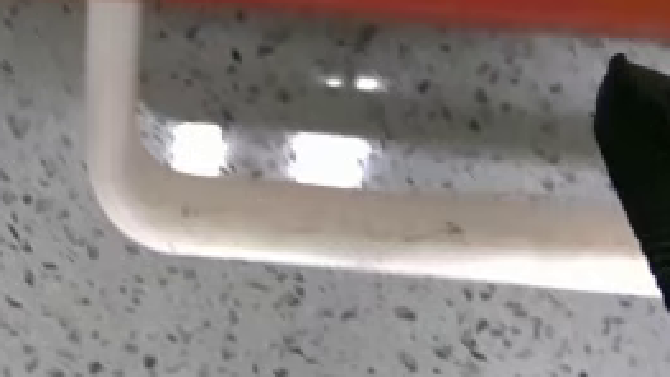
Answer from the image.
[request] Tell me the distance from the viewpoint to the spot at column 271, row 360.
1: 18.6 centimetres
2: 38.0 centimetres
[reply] 1
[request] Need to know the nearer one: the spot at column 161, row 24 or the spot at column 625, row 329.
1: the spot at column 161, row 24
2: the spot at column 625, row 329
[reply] 1
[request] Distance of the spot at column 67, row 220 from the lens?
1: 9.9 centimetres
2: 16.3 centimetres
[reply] 2
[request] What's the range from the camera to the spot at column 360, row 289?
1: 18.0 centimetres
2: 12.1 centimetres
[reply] 1
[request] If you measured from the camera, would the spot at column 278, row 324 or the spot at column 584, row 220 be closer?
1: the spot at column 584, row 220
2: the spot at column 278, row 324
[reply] 1
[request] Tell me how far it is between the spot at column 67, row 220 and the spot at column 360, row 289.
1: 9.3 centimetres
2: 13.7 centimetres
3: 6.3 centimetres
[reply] 3
